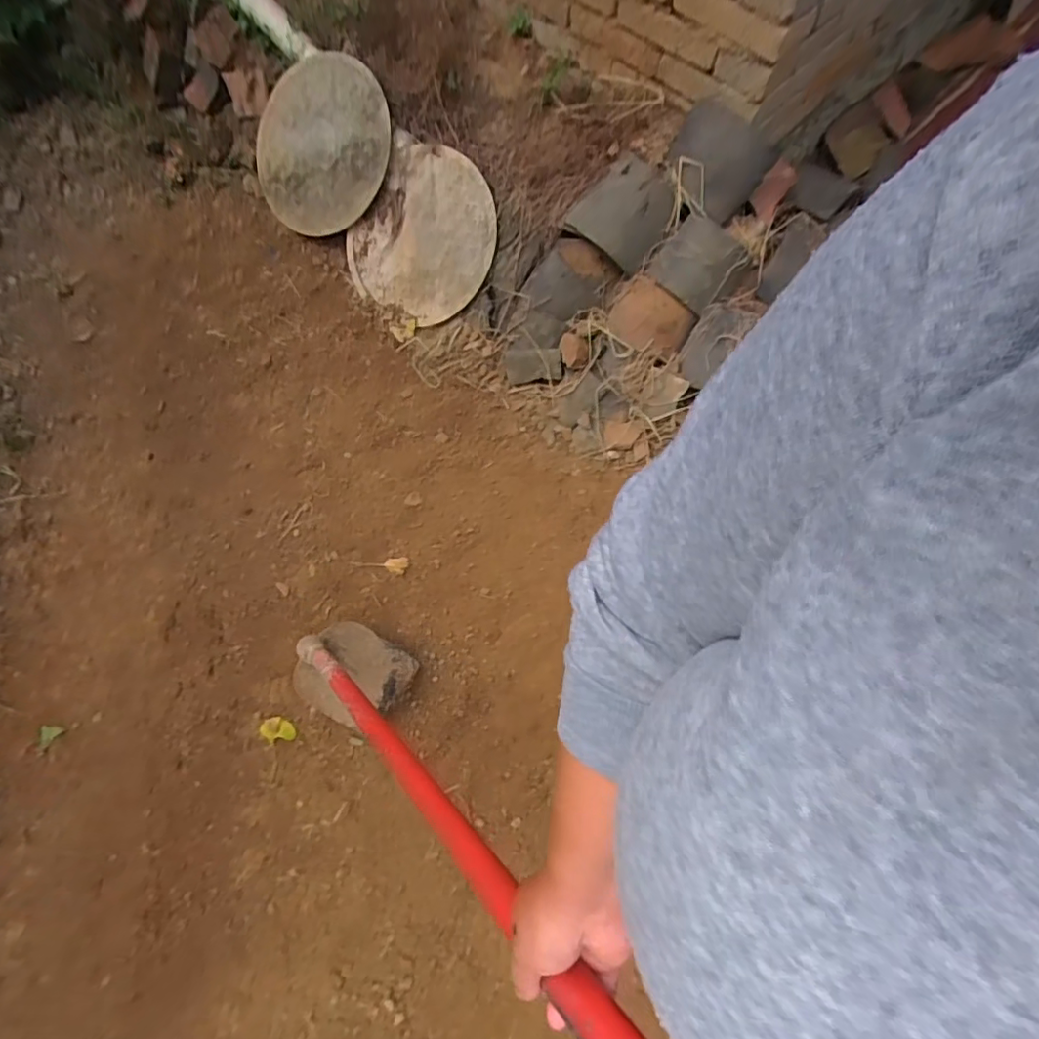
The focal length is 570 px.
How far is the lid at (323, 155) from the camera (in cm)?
134.7
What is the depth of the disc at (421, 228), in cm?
132.0
